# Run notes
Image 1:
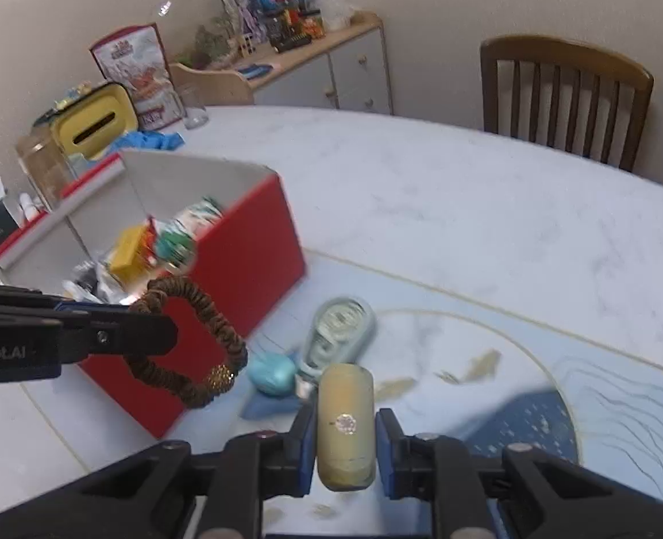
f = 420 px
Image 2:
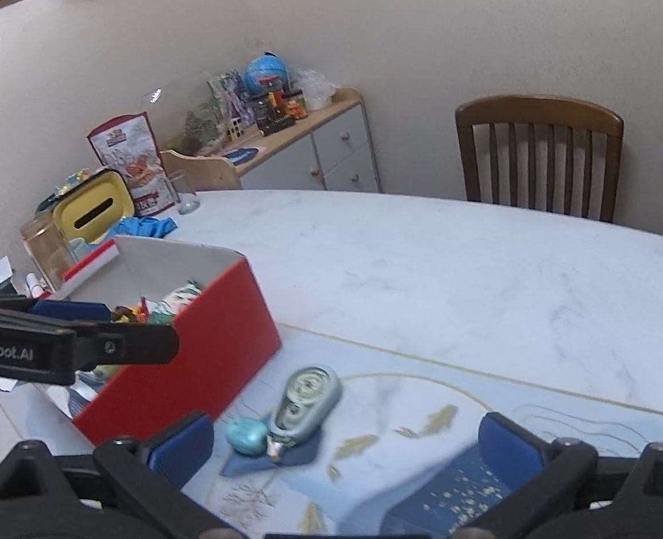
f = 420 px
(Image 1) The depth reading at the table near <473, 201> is 17 in.
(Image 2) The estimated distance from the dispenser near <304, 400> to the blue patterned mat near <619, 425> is 10 in.
